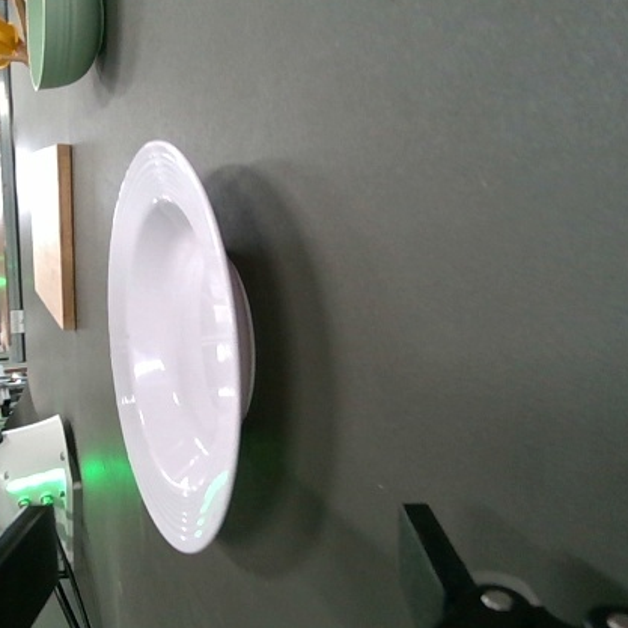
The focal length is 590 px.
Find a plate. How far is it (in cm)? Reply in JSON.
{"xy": [176, 347], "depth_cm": 36.7}
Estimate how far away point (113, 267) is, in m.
0.398
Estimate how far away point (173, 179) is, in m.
0.280
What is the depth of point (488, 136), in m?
0.157
